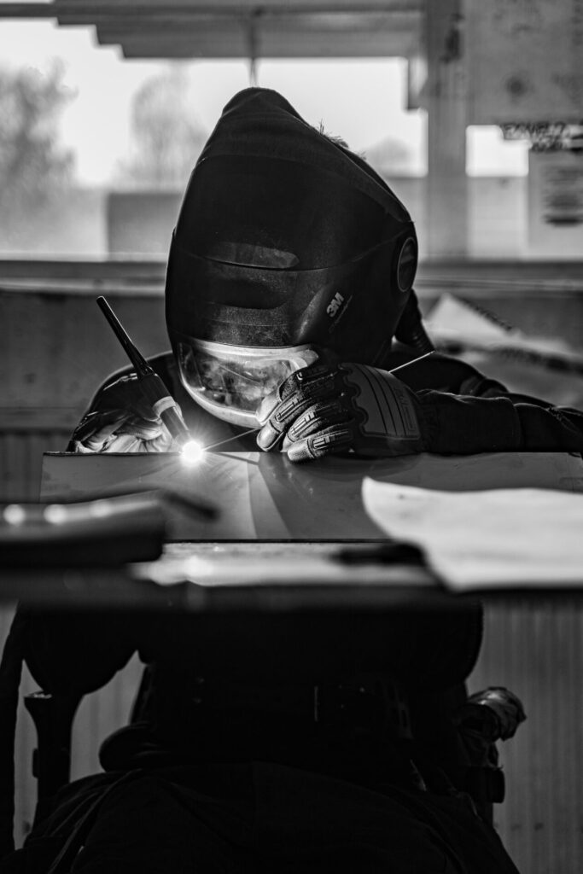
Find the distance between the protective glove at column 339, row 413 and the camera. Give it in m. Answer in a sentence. The protective glove at column 339, row 413 sits 1.54 m from the camera.
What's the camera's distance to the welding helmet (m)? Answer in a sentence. The distance between the lens and the welding helmet is 1.69 m.
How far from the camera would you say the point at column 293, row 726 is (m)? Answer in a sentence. The point at column 293, row 726 sits 1.60 m from the camera.
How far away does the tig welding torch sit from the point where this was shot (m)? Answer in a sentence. From where the picture was taken, the tig welding torch is about 1.70 m away.
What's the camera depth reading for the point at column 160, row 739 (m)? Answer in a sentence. Looking through the camera, the point at column 160, row 739 is about 1.61 m away.
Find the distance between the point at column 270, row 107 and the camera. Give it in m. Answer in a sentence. Relative to the camera, the point at column 270, row 107 sits at a depth of 1.77 m.
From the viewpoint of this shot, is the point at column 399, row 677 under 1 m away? no
